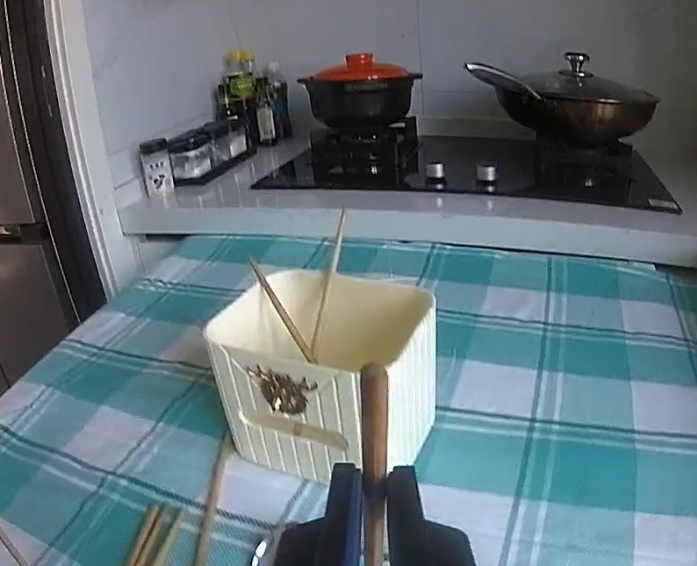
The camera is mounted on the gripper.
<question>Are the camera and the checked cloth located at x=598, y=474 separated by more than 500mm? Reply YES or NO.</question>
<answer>NO</answer>
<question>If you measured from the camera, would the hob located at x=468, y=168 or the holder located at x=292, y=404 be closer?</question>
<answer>The holder</answer>
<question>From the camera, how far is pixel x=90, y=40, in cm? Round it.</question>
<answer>84cm</answer>
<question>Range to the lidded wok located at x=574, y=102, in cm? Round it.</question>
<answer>82cm</answer>
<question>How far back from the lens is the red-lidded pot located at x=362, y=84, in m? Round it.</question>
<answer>0.98m</answer>
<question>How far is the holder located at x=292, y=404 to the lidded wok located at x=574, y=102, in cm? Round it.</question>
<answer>72cm</answer>
